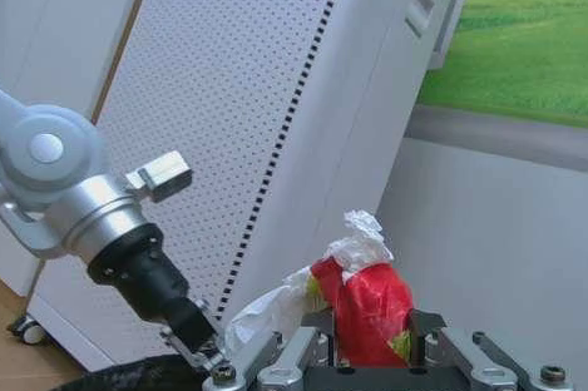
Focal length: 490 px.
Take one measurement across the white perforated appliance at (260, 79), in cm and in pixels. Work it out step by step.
Real size ≈ 59.7 cm
Endpoints: (130, 31), (403, 132)
Apparent size = √((403 − 130)² + (132 − 31)²) = 291 px
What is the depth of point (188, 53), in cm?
88.0
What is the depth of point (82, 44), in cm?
109.7
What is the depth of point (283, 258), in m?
0.744
